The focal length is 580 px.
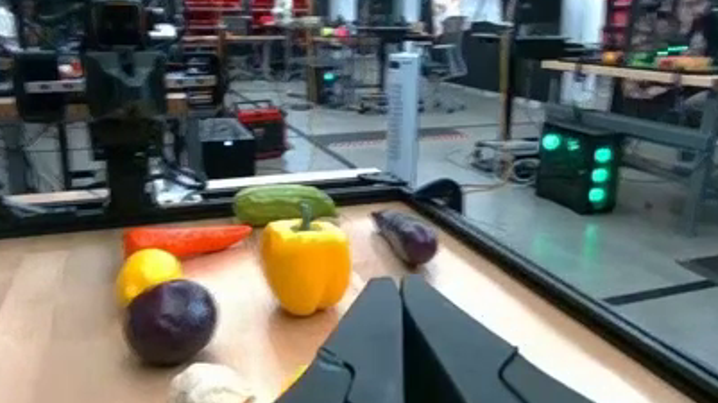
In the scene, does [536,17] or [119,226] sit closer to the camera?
[119,226]

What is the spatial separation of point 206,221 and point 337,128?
394.8 centimetres

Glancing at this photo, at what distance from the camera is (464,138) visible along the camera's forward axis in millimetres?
5000

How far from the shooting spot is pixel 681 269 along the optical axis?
2.874 metres

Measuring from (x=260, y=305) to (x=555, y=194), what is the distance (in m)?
3.552

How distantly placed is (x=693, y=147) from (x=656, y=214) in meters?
0.498

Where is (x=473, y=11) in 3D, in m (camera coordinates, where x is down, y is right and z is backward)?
(-1.606, 0.965, -4.980)

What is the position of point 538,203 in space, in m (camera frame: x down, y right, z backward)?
(0.013, 1.158, -3.820)

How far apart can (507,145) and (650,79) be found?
1322 mm

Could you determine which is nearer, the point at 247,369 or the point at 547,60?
the point at 247,369

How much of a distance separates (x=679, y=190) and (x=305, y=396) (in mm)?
4624

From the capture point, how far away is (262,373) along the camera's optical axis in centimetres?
41.2

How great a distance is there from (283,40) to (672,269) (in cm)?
328.9

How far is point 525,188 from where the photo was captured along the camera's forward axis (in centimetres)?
413.7

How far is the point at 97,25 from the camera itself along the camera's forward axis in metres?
0.551

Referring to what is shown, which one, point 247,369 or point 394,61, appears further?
point 394,61

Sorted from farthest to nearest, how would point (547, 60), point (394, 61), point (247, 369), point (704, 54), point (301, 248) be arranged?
point (547, 60), point (704, 54), point (394, 61), point (301, 248), point (247, 369)

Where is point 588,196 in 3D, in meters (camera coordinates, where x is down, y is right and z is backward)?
(-0.031, 1.383, -3.566)

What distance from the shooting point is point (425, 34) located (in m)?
4.953

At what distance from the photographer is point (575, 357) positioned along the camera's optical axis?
438mm

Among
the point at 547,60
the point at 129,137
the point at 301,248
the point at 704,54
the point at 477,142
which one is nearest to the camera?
the point at 301,248

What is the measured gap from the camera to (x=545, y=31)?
4276 millimetres

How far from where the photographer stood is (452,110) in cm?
562.0
